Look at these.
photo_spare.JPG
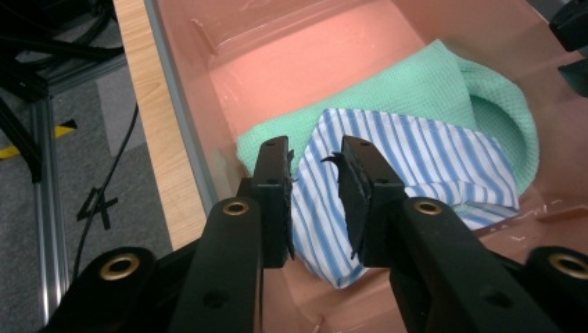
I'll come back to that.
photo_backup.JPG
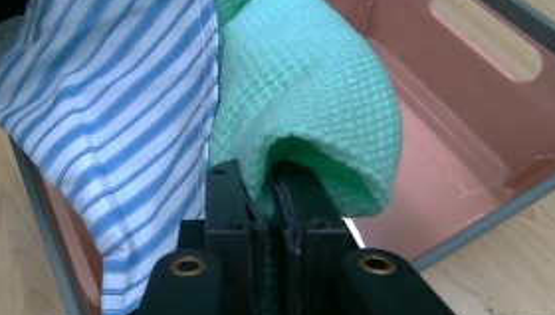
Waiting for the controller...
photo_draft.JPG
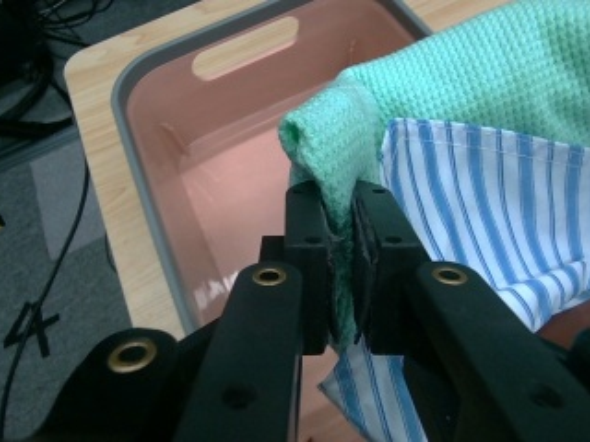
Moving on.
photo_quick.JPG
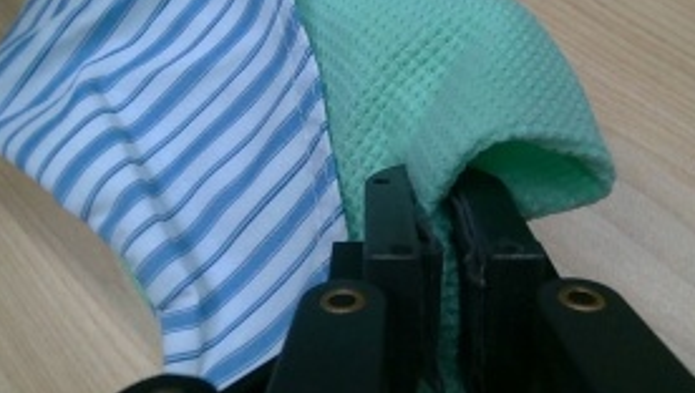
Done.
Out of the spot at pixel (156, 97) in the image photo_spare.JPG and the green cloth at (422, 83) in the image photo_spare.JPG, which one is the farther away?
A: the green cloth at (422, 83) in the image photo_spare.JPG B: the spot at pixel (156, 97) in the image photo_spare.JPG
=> B
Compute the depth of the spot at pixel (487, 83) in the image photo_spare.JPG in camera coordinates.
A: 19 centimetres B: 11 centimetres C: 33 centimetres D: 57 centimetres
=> A
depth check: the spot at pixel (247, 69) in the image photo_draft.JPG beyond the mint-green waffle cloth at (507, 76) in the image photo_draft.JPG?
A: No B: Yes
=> B
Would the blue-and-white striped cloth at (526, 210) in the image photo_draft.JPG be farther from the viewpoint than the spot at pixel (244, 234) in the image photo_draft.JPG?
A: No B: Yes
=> A
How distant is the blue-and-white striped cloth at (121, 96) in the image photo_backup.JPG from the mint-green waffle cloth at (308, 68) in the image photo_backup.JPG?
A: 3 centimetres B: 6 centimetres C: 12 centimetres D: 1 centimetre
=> B
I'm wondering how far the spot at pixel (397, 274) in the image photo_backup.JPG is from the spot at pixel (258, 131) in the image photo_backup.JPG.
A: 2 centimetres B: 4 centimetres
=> B
